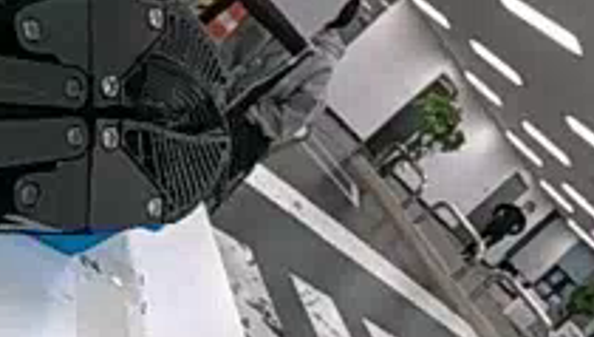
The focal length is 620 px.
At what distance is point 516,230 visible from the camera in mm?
7506

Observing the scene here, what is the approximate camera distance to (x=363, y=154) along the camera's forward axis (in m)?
7.741

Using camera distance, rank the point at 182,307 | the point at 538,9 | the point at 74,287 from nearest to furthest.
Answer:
the point at 74,287, the point at 182,307, the point at 538,9

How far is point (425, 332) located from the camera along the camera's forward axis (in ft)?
16.236

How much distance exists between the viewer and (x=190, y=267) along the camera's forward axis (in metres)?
0.692

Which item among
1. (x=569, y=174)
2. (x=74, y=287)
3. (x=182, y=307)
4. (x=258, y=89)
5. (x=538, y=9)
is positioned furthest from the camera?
(x=569, y=174)

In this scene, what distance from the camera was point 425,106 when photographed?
7578 millimetres

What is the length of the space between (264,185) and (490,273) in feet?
13.721

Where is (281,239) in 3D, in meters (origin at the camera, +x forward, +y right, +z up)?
(3.835, -0.073, -0.418)

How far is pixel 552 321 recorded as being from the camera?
730.3 cm

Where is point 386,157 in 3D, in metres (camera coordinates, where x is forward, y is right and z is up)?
(7.690, 1.127, 0.139)

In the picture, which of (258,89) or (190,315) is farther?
(258,89)

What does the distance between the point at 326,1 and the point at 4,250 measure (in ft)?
5.241

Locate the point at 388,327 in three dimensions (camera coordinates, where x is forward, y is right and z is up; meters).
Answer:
(4.246, 0.636, -1.074)

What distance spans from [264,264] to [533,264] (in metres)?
5.318

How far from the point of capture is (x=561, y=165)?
24.513 ft

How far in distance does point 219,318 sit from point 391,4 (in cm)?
753.0

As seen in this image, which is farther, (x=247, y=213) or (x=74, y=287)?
(x=247, y=213)

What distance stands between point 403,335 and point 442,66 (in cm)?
414.7

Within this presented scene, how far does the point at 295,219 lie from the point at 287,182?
677 millimetres

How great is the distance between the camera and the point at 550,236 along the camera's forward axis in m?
7.503

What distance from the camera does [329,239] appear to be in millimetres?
4725

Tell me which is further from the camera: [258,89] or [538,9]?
[538,9]
